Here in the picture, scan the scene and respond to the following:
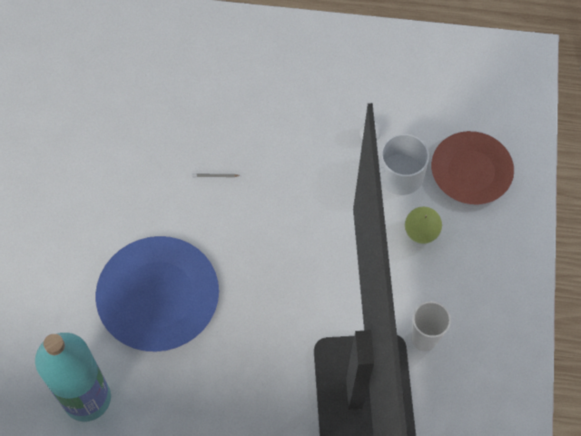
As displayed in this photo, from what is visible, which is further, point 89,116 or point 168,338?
point 89,116

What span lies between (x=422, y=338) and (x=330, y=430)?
0.750 ft

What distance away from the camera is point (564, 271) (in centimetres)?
276.8

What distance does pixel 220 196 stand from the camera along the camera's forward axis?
6.926ft

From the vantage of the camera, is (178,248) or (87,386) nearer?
(87,386)

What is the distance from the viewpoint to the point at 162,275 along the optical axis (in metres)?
2.036

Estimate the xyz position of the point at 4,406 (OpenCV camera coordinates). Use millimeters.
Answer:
(-510, 336, 1934)

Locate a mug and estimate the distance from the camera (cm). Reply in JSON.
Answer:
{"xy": [403, 163], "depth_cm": 213.9}

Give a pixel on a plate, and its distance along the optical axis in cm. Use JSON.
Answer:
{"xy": [157, 293], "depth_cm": 202.1}

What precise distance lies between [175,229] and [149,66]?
1.228 ft

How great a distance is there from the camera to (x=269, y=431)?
6.293 feet

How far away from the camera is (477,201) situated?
209.2 cm

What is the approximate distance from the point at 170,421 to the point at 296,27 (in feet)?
2.849

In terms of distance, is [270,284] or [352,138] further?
[352,138]

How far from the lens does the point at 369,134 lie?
1.602 meters

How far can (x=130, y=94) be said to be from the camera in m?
2.207

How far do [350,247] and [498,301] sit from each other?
0.967 ft

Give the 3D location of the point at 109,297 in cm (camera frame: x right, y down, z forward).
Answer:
(-33.6, 14.7, 201.0)

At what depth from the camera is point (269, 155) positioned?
2149mm
